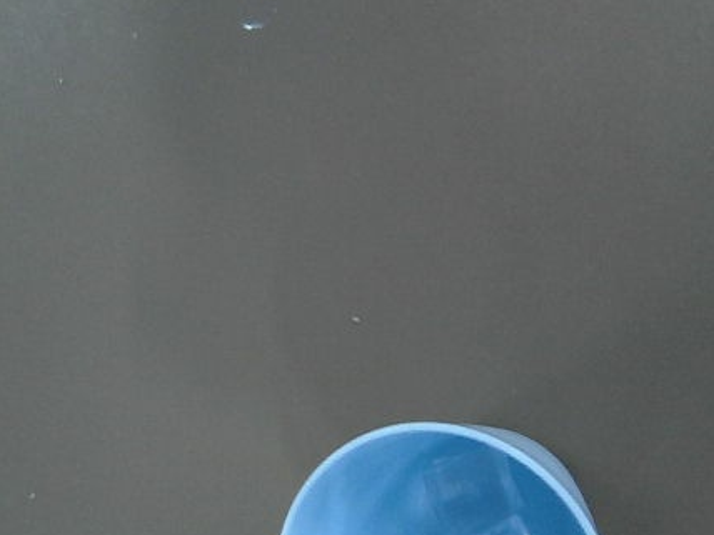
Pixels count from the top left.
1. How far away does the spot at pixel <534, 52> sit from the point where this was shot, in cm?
That's 25.3 cm.
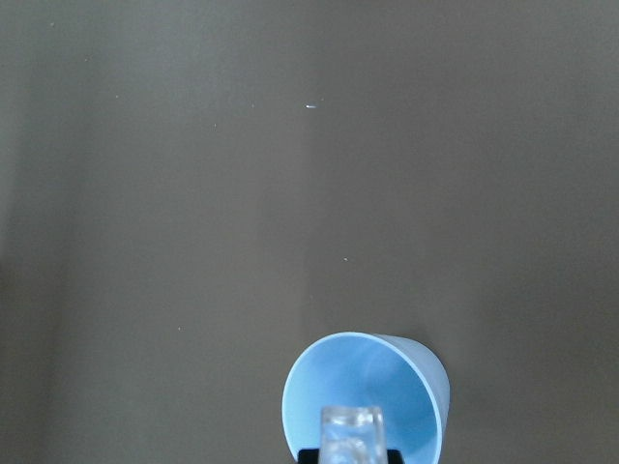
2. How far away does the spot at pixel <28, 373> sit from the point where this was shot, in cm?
That's 42.9 cm.
